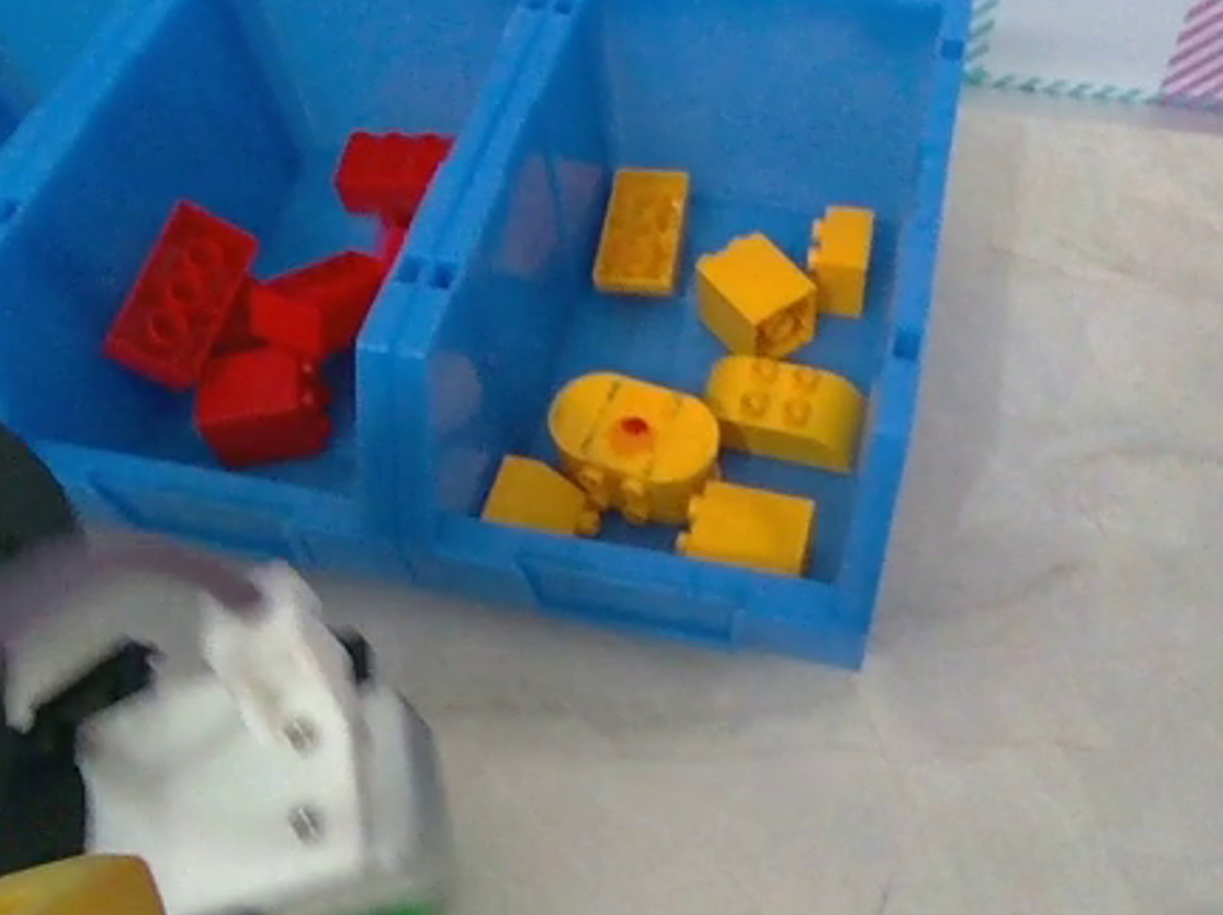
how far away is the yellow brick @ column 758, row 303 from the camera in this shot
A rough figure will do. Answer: It's about 43 centimeters away.
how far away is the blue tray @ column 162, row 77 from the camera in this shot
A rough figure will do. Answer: It's about 42 centimeters away.
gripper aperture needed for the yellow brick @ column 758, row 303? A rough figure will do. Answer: Looks like 5 centimeters.
